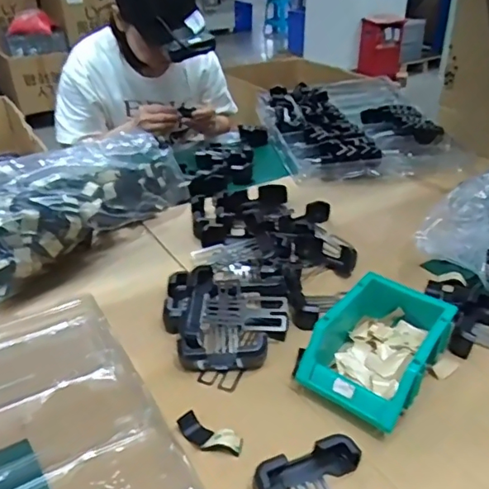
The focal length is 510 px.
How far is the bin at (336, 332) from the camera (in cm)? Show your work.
Edges: (409, 287), (340, 407)
True span ≈ 14.8 cm
Apparent span = √((409 - 340)² + (407 - 287)²) = 138 px
Depth = focal length × true span / apparent span = 510 × 14.8 / 138 = 54.7 cm
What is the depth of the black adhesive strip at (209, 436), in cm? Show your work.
Edges: (177, 420), (240, 451)
True span ≈ 6.8 cm
Apparent span = √((240 - 177)² + (451 - 420)²) = 70 px
Depth = focal length × true span / apparent span = 510 × 6.8 / 70 = 49.5 cm
